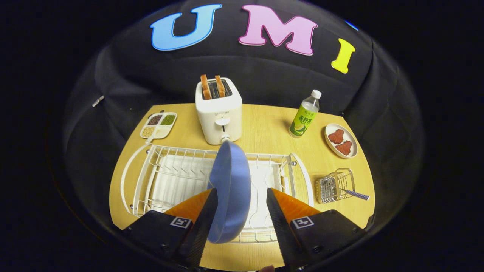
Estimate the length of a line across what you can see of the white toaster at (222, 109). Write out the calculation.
Real size: about 11.7 cm
Opposite edges: (196, 109), (242, 109)
Size in pixels = 242 - 196 = 46 px
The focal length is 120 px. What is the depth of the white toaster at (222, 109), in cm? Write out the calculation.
Depth = focal length * real size / size in pixels = 120 * 11.7 / 46 = 30.5 cm
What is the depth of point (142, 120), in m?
0.453
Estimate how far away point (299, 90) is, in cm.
58.3
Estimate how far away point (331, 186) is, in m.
0.277
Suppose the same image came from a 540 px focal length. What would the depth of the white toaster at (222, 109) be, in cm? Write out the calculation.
Depth = focal length * real size / size in pixels = 540 * 11.7 / 46 = 137.3 cm
